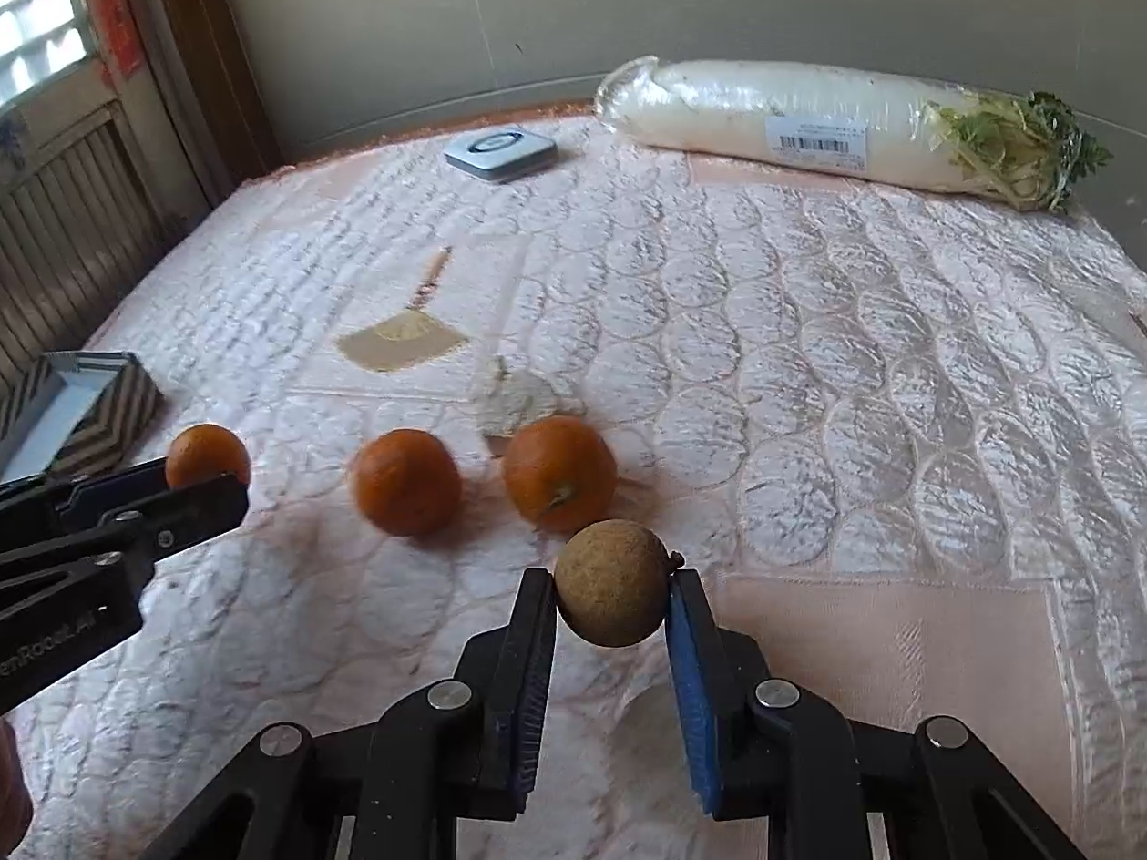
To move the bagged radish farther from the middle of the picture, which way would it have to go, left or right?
Right

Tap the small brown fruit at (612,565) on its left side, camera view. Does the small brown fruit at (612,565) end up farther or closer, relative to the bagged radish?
Closer

